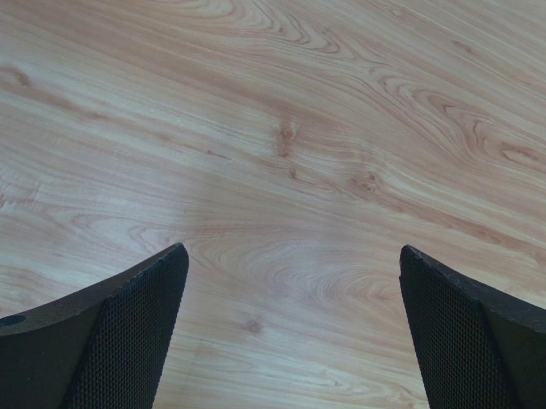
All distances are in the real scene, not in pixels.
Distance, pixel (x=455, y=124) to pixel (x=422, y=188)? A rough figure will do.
About 8 cm, straight-line.
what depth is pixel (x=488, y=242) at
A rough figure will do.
38 cm.
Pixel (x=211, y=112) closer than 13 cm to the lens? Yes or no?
No
